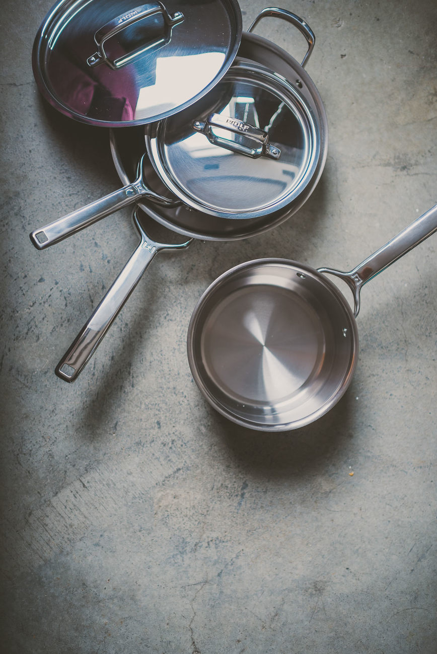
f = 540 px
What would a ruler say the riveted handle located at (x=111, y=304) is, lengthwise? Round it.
Around 0.19 meters
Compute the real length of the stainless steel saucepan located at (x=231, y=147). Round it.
Around 0.38 meters
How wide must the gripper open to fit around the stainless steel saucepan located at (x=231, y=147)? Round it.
Around 0.17 meters
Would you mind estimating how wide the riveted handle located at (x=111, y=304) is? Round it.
Around 0.02 meters
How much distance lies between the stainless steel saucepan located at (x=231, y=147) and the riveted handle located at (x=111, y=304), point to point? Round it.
Around 0.23 meters
